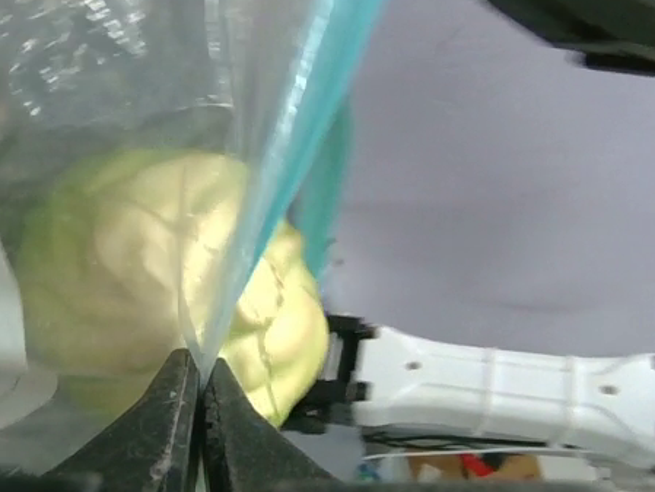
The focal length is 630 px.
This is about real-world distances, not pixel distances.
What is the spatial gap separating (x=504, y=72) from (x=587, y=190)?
13.7 centimetres

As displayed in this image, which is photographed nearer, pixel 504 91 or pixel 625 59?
pixel 625 59

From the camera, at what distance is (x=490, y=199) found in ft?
2.250

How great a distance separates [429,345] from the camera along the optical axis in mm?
463

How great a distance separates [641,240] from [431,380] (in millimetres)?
316

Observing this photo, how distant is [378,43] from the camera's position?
2.154 ft

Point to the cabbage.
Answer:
[162, 275]

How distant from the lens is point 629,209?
0.647 m

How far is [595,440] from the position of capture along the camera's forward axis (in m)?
0.431

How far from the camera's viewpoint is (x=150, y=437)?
88mm

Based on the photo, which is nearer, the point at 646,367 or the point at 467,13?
the point at 646,367

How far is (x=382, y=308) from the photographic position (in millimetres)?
795

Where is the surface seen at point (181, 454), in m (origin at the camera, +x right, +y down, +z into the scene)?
(-0.020, 0.029, 0.083)

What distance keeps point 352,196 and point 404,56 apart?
0.534 feet

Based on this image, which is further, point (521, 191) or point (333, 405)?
point (521, 191)

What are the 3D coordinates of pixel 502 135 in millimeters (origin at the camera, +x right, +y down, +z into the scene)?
(163, -105, 655)

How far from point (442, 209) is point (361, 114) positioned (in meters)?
0.133

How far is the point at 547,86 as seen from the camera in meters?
0.624
